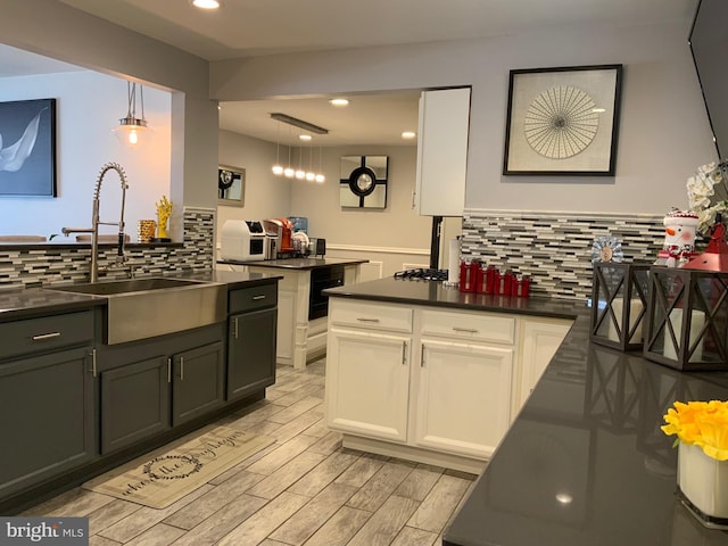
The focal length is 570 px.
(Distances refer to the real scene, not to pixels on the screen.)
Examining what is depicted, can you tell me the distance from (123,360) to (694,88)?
10.1ft

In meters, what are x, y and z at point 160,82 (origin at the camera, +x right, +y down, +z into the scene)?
(-1.29, -1.21, 3.61)

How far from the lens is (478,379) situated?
2.78 meters

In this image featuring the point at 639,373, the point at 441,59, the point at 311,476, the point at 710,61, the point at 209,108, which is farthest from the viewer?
the point at 209,108

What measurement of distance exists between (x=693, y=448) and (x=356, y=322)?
2.28 meters

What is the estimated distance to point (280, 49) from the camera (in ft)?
11.9

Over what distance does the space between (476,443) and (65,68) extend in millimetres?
4055

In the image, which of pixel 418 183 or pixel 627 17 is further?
pixel 418 183

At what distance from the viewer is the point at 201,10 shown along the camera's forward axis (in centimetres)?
300

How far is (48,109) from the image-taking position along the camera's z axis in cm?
455

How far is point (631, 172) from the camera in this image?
300 centimetres

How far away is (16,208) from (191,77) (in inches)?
86.6

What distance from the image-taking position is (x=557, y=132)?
122 inches

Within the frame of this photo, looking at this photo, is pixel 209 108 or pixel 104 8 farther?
pixel 209 108

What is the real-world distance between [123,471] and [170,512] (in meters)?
0.49

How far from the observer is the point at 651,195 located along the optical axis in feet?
9.74

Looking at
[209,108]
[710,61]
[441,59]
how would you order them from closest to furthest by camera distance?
[710,61], [441,59], [209,108]

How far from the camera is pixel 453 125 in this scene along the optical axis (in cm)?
334

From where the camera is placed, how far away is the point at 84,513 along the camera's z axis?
2324mm

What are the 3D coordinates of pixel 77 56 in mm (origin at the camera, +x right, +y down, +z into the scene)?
(-1541, -1167, 3064)

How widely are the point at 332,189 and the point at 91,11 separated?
4.86 m

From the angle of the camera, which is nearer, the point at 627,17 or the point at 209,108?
the point at 627,17

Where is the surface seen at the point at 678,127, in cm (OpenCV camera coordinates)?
(161, -74, 291)
